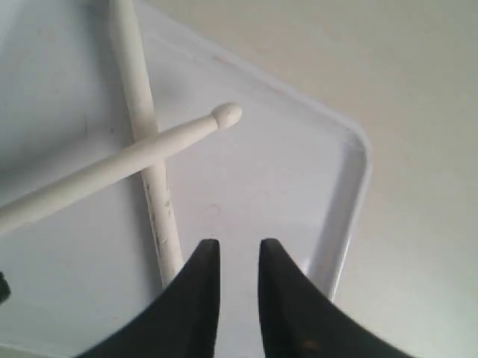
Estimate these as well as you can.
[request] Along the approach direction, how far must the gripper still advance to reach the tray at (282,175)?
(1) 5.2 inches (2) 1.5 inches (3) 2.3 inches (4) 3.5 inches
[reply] 1
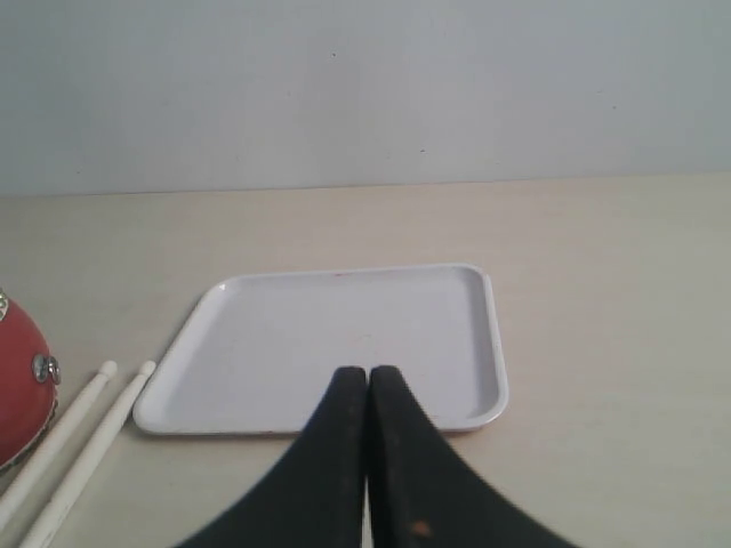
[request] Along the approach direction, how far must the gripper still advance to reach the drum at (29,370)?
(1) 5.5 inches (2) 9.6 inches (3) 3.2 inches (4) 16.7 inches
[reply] 2
